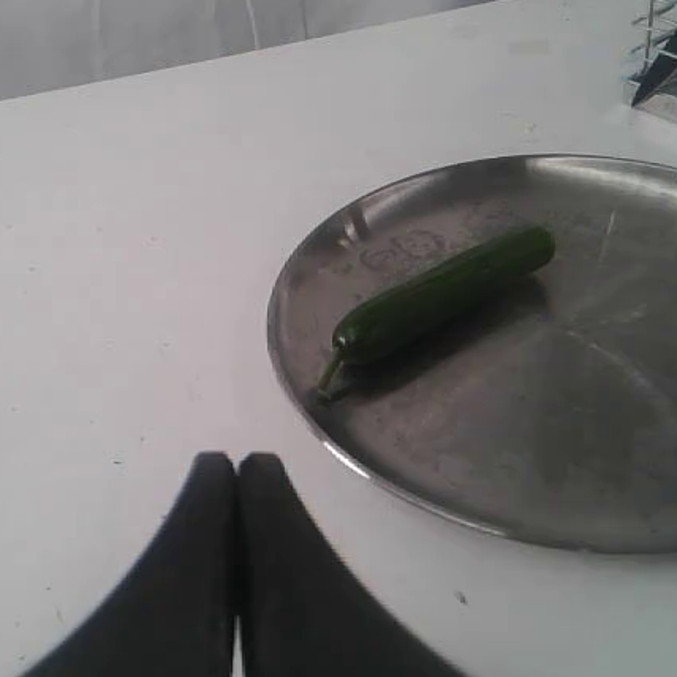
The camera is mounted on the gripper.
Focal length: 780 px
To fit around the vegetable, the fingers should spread 2.1 centimeters.
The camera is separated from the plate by 26.6 centimeters.
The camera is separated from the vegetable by 30.9 centimeters.
